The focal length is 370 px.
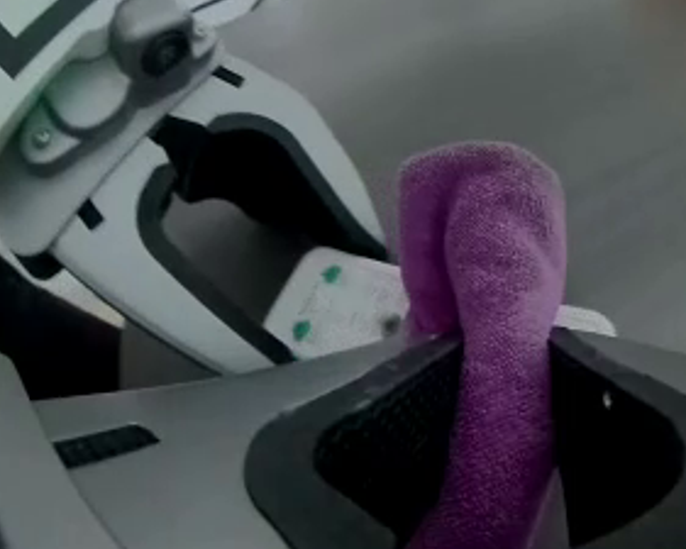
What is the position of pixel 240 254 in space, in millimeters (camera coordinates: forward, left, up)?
(225, 58, 10)

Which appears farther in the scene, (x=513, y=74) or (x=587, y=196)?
(x=513, y=74)

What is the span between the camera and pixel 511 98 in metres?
0.201

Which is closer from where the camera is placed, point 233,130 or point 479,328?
point 479,328

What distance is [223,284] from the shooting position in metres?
0.219

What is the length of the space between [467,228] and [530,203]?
2.2 centimetres

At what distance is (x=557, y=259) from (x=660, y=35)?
25.9cm

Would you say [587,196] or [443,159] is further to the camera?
[587,196]

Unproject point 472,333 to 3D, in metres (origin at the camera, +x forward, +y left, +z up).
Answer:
(0.104, -0.035, -0.018)

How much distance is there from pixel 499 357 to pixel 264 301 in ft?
0.430

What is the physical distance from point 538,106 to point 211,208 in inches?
8.81

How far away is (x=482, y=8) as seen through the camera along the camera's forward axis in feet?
0.894

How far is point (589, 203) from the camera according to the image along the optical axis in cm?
14.9

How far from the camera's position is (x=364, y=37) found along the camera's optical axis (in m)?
0.308

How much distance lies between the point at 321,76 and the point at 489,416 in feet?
0.943

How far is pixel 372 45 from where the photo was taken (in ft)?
0.966

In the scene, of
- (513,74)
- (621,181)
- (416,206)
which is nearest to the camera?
(416,206)

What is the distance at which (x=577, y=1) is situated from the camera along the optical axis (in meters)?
0.230

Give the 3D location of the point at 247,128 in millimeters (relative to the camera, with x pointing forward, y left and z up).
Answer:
(149, 41, 56)

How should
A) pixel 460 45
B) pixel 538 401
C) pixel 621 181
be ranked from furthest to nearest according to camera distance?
1. pixel 460 45
2. pixel 621 181
3. pixel 538 401

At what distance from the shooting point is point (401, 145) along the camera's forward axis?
0.217m

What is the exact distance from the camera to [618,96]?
16.6 centimetres

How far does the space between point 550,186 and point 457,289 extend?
44mm
